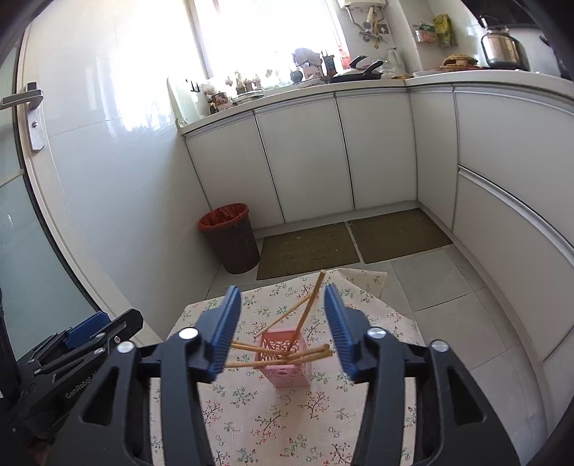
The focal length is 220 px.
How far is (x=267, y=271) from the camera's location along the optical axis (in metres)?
1.08

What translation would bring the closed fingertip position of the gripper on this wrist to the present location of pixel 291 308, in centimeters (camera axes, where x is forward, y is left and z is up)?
(36.8, -1.7, -13.0)

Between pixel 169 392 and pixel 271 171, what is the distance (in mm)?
1124

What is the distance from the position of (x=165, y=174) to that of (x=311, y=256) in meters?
0.79

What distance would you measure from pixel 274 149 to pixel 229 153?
23.6cm

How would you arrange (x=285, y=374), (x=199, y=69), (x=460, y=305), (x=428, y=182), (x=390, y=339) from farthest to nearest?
(x=199, y=69) → (x=428, y=182) → (x=460, y=305) → (x=285, y=374) → (x=390, y=339)

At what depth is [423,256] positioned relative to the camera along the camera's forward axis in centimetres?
85.8

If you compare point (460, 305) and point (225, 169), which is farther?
point (225, 169)

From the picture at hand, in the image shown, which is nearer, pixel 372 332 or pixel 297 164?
pixel 372 332

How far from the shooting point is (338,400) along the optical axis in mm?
295

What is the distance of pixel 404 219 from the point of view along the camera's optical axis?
1.14 metres

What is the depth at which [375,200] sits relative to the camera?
116.2 centimetres

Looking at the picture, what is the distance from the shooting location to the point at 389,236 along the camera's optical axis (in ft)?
3.44

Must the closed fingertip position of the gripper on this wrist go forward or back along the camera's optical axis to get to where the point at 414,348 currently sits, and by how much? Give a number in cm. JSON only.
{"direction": "back", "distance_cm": 5.9}

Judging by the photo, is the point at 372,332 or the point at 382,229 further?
the point at 382,229

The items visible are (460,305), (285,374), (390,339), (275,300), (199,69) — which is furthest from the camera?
(199,69)

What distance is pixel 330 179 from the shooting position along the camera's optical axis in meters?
1.11

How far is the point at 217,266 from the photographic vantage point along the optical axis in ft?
3.94

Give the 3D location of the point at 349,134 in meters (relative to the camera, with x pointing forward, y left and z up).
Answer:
(0.973, -0.329, 0.505)

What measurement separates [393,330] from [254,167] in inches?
38.31

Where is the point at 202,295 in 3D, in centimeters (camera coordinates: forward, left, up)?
(98.4, 38.7, -27.7)

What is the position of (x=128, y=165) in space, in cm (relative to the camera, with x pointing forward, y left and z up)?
(62.1, 55.3, 25.9)

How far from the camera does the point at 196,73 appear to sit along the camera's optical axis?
46.79 inches

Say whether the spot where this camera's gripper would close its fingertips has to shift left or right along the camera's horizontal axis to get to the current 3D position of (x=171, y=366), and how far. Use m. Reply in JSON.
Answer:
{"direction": "left", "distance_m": 0.039}

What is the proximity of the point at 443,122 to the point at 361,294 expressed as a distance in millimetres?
789

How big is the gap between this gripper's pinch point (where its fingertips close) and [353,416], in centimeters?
31.0

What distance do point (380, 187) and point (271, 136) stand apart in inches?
25.20
